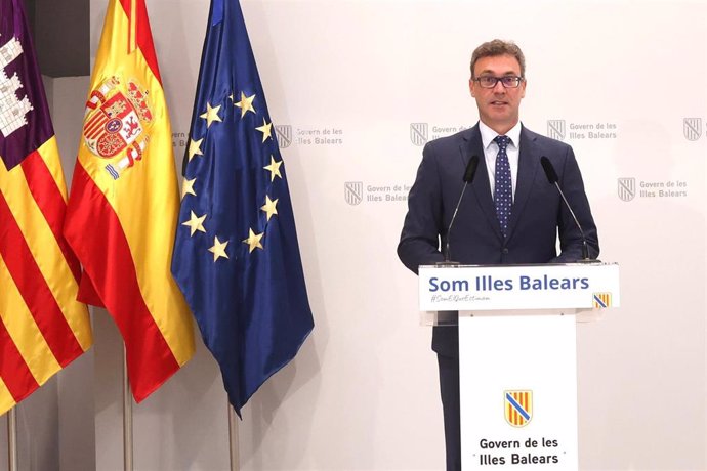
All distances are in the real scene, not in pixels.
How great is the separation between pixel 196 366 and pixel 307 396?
0.60 m

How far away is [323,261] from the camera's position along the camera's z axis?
4.08 m

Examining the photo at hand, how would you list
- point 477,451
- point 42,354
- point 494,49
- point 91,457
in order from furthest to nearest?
point 91,457 → point 42,354 → point 494,49 → point 477,451

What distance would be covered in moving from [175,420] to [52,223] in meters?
1.22

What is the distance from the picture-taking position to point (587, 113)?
3992mm

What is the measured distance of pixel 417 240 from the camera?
283cm

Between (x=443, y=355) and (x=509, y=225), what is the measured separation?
503 millimetres

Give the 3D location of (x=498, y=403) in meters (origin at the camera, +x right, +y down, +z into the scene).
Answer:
(0.41, 0.47, 2.26)

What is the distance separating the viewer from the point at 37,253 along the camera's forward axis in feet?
11.7

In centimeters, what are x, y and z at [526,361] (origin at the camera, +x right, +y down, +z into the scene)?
(48, 35, 227)

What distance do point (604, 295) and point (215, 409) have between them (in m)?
2.46

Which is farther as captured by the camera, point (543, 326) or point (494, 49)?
point (494, 49)

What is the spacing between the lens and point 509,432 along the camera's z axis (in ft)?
7.40

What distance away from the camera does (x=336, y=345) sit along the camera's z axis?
4.09 m

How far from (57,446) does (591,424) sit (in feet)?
10.3

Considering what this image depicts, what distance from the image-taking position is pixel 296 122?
4.09m

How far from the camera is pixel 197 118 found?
378 centimetres

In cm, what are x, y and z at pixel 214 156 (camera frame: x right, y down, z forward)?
(-65, -37, 376)

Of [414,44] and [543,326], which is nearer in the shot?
[543,326]

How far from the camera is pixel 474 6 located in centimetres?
403

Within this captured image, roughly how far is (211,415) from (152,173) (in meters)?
1.28

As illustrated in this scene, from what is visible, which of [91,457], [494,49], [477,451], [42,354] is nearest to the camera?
[477,451]
